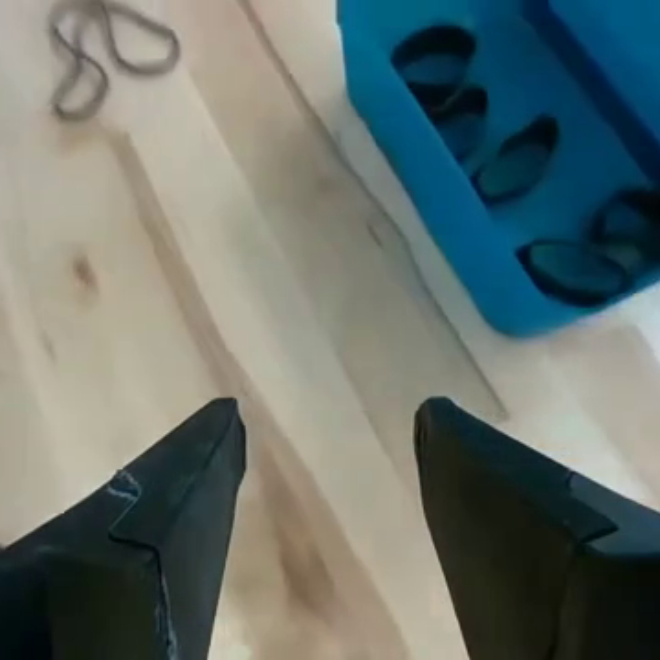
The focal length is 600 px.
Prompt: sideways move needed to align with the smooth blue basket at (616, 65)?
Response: Roughly 15.2 cm to the right.

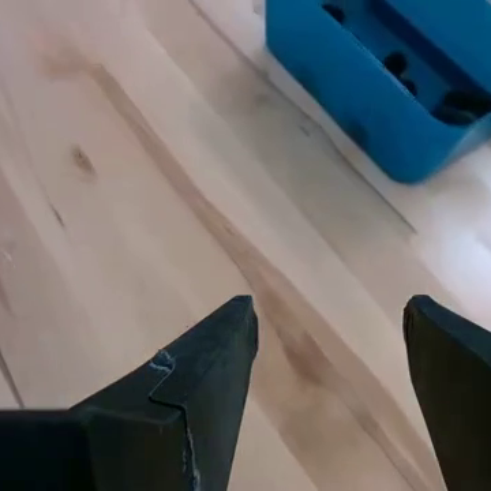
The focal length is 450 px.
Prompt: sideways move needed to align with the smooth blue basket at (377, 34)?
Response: Roughly 5.8 cm to the right.

